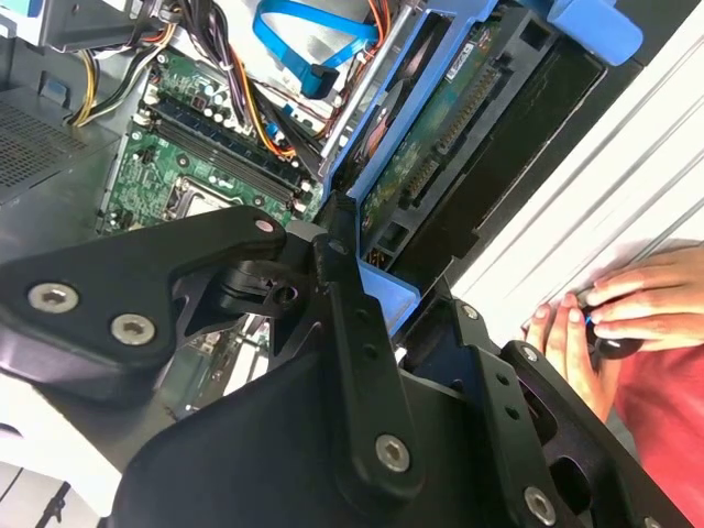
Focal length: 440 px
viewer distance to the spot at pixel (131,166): 403 millimeters.
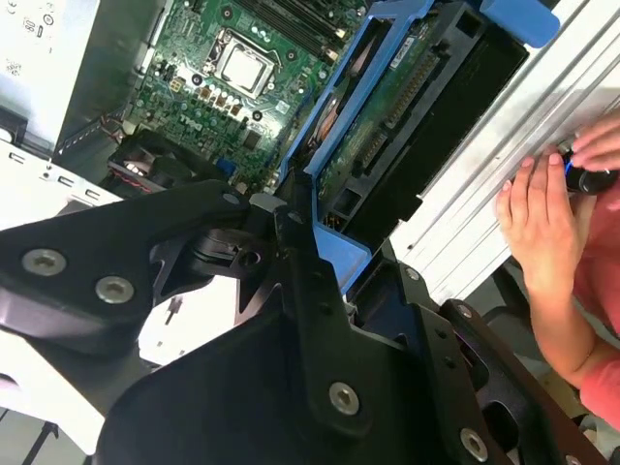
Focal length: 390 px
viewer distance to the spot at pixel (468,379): 86 millimeters.
